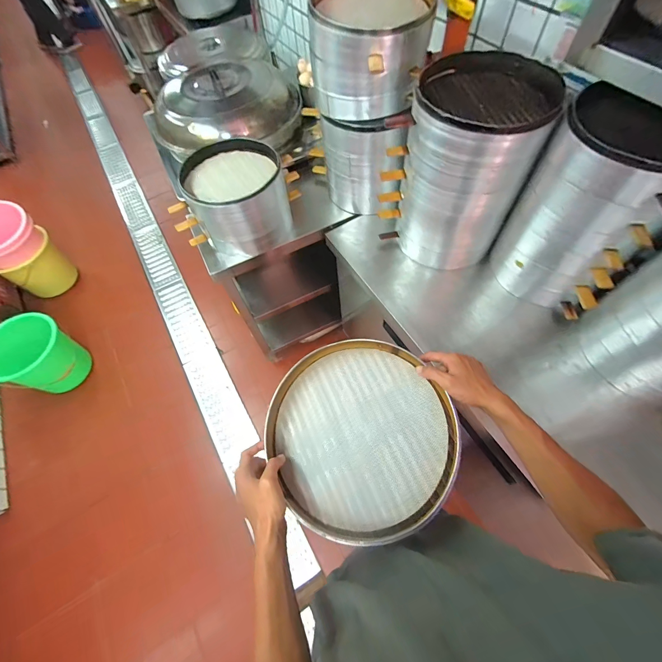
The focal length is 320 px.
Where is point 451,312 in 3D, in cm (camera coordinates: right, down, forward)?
(33.5, -5.2, 88.3)

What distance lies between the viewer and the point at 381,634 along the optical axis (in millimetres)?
267

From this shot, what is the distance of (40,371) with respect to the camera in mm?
1490

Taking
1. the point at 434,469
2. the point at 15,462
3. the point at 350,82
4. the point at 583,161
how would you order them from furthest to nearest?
the point at 15,462 → the point at 350,82 → the point at 583,161 → the point at 434,469

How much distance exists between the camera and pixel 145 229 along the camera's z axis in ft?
7.323

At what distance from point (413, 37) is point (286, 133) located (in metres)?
0.551

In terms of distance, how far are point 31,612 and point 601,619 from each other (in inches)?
74.47

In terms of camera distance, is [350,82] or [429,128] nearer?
[429,128]

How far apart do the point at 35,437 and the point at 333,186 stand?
1811mm

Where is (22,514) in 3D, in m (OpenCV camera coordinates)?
(-1.345, 0.800, 1.382)

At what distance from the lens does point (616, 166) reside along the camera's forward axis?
534mm

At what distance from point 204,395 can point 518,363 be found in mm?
1426

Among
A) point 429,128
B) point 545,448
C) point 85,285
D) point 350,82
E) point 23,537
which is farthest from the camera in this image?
point 85,285

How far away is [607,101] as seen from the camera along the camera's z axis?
601 millimetres

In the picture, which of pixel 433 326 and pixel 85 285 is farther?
pixel 85 285

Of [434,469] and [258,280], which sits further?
[258,280]

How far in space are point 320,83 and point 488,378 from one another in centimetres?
81.4

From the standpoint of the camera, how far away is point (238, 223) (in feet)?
3.117

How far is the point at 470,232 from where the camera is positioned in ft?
2.815

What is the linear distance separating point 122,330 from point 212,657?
5.247ft

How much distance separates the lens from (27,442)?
151.8 cm

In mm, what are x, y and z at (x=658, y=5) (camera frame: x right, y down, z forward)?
(457, -453, 441)

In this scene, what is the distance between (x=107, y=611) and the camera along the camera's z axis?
1264 mm
